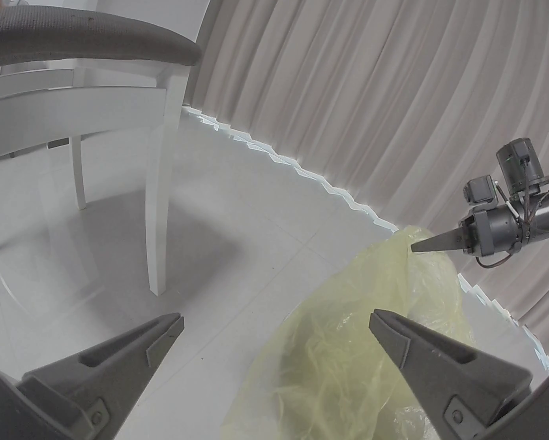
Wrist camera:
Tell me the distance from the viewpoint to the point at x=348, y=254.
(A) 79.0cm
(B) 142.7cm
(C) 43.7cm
(A) 79.0cm
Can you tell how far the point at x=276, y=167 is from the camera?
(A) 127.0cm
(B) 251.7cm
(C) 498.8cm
(A) 127.0cm
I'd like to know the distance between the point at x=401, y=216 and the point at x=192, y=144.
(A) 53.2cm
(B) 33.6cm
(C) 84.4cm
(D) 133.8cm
(D) 133.8cm
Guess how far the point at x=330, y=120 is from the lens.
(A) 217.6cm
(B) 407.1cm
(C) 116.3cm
(C) 116.3cm
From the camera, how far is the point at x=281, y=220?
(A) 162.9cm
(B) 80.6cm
(B) 80.6cm
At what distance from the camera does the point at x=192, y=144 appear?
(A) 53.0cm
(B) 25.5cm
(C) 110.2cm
(C) 110.2cm
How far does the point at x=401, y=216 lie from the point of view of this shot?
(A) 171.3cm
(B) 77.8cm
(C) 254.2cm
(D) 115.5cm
(D) 115.5cm
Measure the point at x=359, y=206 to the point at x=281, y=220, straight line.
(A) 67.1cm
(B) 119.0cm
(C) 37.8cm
(A) 67.1cm
